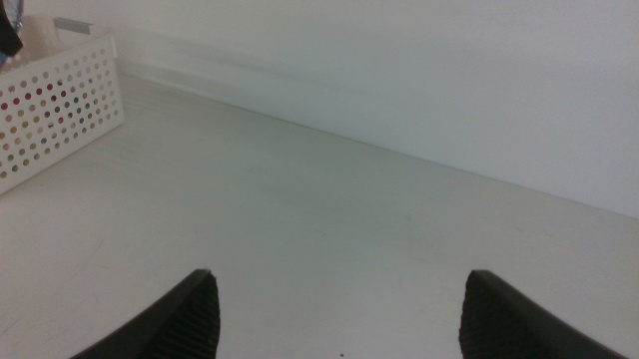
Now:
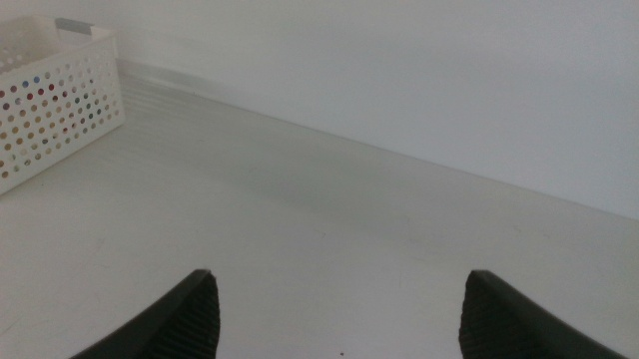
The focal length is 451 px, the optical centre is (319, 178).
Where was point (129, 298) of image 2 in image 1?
[128, 299]
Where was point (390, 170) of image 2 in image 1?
[391, 169]
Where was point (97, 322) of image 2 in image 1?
[96, 323]
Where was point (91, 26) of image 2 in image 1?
[90, 25]
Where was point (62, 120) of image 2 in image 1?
[61, 120]
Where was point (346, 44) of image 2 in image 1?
[346, 43]
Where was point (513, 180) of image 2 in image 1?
[514, 180]
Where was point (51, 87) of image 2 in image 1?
[49, 87]
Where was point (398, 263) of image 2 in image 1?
[399, 263]
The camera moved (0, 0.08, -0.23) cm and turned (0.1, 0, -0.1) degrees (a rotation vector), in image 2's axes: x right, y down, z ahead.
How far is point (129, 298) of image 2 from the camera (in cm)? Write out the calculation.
Same point in image 1: (128, 299)
Lens distortion: small
Without the rotation = (128, 299) rotated by (-0.1, 0, 0.1) degrees = (128, 300)
Disparity in y = 300 − 298 = 2 px, too small to triangulate
Depth ≈ 44.3 cm
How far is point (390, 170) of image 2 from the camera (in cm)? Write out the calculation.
Same point in image 1: (391, 169)
Lens distortion: small
Without the rotation = (391, 169) rotated by (-0.1, 0, 0.1) degrees = (391, 170)
Disparity in x = 391 − 390 = 1 px, too small to triangulate
Depth ≈ 62.8 cm
